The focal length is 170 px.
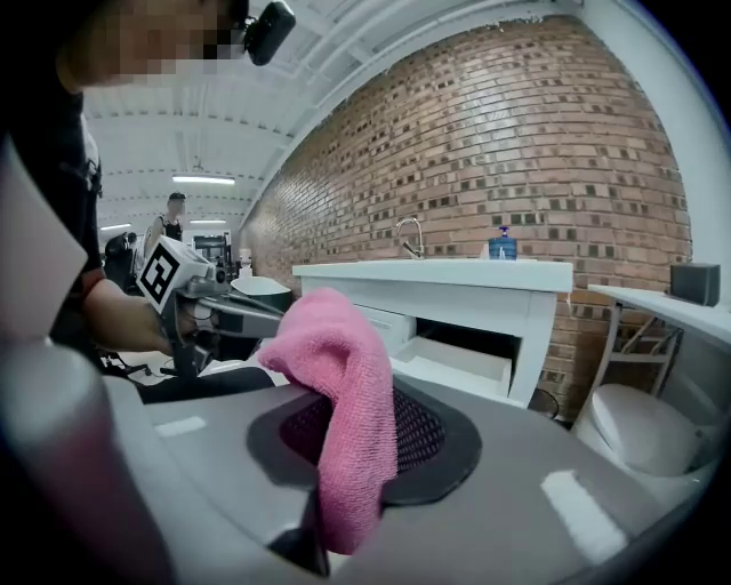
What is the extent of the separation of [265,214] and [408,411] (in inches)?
154.24

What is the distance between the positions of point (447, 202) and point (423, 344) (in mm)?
703

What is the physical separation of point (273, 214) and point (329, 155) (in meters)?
1.770

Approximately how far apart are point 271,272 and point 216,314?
3193mm

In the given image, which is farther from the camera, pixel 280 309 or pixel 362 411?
pixel 280 309

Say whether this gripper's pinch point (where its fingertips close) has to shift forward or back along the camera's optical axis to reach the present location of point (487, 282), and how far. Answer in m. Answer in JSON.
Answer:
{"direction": "forward", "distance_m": 0.174}

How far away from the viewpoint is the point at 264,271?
10.830 ft

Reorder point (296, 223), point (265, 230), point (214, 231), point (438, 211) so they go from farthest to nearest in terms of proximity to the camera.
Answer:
1. point (214, 231)
2. point (265, 230)
3. point (296, 223)
4. point (438, 211)

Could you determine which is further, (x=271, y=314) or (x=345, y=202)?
(x=345, y=202)

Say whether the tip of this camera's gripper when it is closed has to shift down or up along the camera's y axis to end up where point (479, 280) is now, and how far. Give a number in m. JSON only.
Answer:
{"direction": "up", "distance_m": 0.071}

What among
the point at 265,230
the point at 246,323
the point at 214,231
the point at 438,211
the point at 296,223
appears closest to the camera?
the point at 246,323

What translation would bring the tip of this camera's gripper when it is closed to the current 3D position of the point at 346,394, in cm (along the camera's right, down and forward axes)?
(-0.3, -0.6, -3.6)

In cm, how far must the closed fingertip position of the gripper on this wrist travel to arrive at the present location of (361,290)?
46.9

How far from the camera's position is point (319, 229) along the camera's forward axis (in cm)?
158.7

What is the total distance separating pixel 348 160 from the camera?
3.950 ft

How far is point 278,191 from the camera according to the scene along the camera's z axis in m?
2.416

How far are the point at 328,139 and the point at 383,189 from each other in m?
1.046

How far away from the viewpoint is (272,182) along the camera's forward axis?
2648mm

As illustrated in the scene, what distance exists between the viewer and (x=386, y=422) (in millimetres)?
72

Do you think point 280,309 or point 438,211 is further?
point 280,309

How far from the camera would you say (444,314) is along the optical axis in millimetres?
383

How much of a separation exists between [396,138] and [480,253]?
2.907ft

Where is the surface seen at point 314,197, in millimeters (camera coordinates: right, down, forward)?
(-552, -961, 1604)

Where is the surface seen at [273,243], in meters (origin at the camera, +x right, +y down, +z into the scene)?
(-1.622, -0.795, 2.678)

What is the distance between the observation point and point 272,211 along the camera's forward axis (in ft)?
8.696

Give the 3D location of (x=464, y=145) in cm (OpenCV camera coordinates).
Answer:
(47.5, -71.7, 63.5)

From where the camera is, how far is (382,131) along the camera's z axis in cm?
94.8
